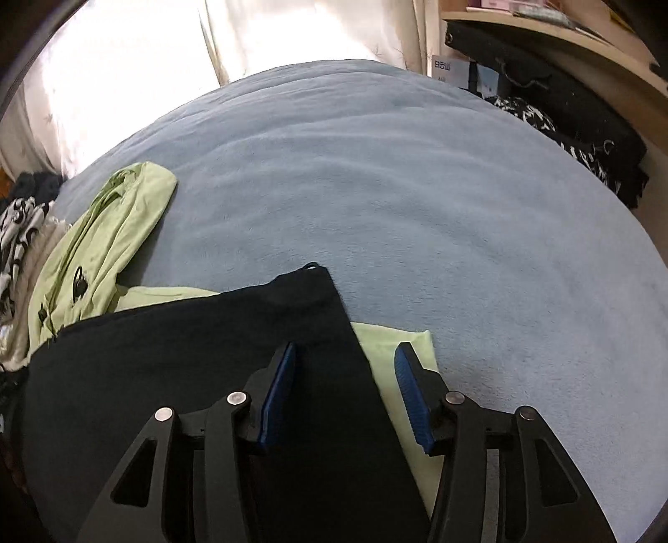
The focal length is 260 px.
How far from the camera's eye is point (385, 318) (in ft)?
0.524

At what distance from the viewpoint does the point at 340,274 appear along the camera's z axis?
0.605ft

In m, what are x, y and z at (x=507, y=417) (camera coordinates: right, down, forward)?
(0.058, 0.045, 0.066)

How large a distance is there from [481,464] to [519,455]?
1.5 cm

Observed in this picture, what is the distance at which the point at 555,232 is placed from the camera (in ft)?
0.607

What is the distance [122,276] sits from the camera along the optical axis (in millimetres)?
210

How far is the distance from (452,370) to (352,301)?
0.077 metres

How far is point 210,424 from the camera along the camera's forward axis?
6.3cm

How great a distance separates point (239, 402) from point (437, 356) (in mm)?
113

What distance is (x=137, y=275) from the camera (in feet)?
0.685

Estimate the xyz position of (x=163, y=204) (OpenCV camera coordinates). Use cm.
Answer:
(-22.5, -10.2, 26.6)

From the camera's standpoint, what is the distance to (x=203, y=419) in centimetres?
6.9

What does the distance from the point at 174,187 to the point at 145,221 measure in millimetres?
75

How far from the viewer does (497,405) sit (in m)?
0.116
